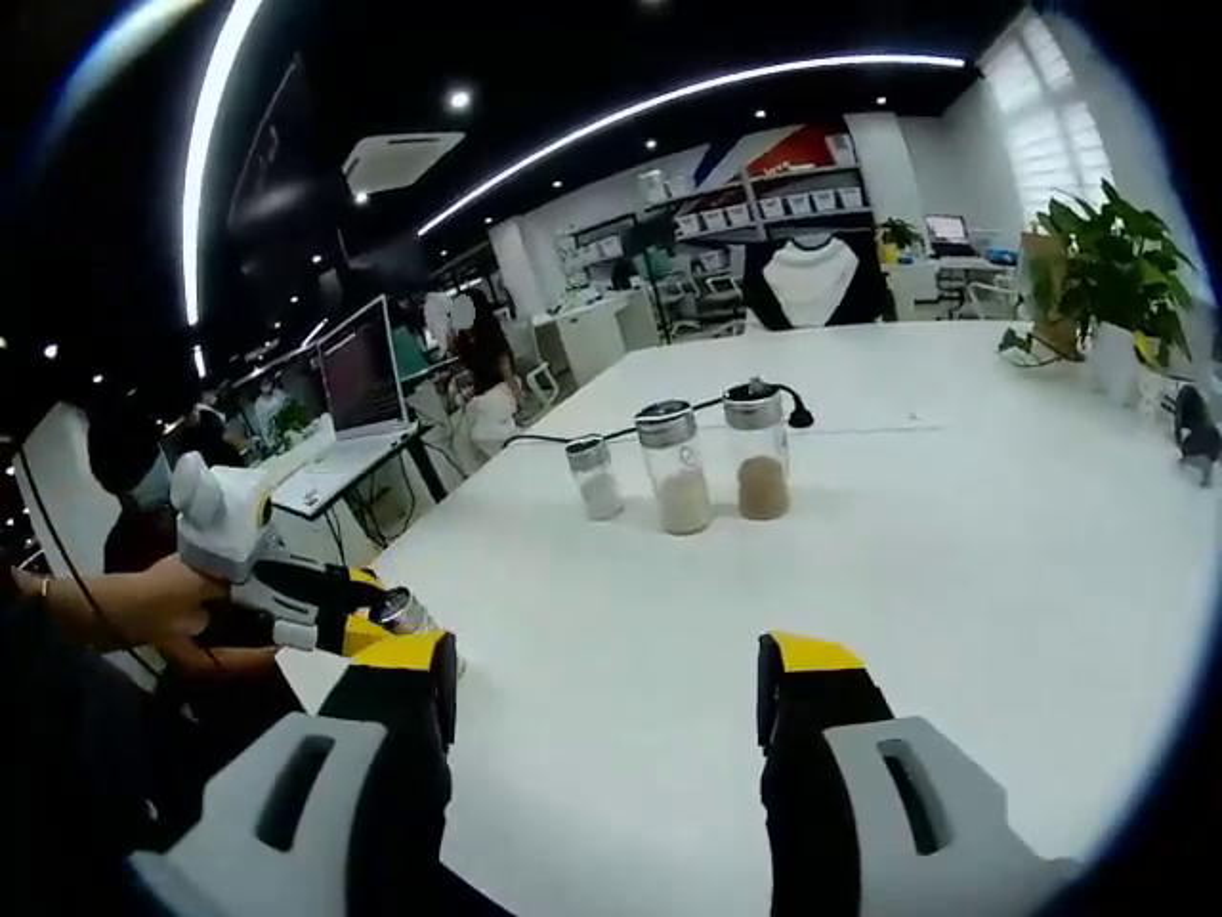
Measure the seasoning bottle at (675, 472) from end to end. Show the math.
Real size ~ 12.9 cm
Opposite edges: (661, 402), (687, 533)
Size in the image = sqrt((687 - 661)**2 + (533 - 402)**2) = 134 px
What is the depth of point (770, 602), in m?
0.28
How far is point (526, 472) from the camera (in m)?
0.64
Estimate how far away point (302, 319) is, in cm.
379.7
